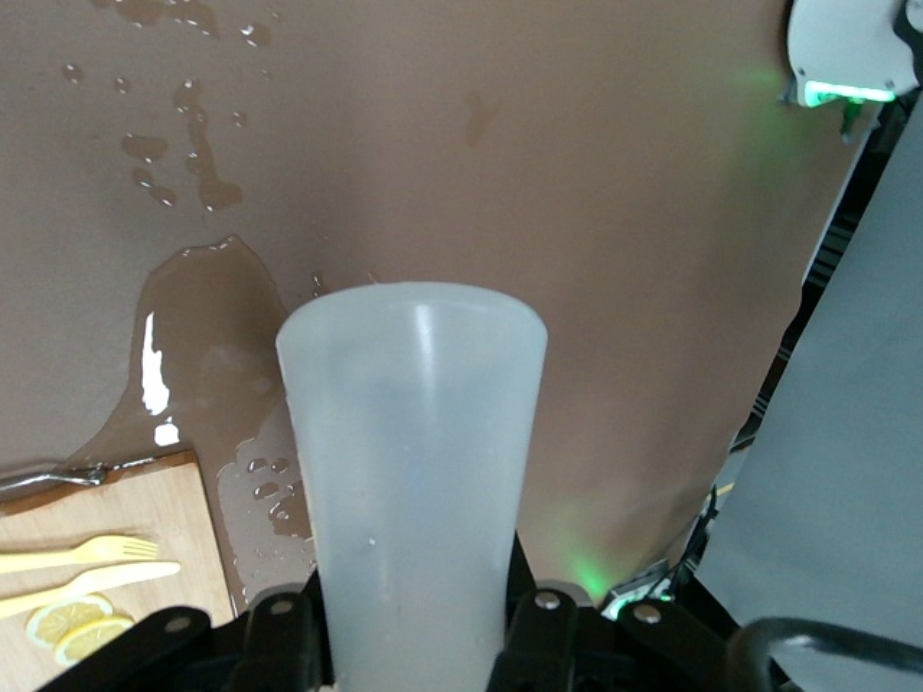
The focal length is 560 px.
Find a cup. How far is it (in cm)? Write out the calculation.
Position in the image: (411, 378)
Opposite edges: (306, 487), (519, 487)
Size in pixels = 519 − 306 = 213 px
Physical size ≈ 5.0 cm
Distance = focal length × physical size ÷ size in pixels = 560 × 5.0 ÷ 213 = 13.1 cm
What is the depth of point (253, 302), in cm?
41.1
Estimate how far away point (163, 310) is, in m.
0.383
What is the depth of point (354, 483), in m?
0.123
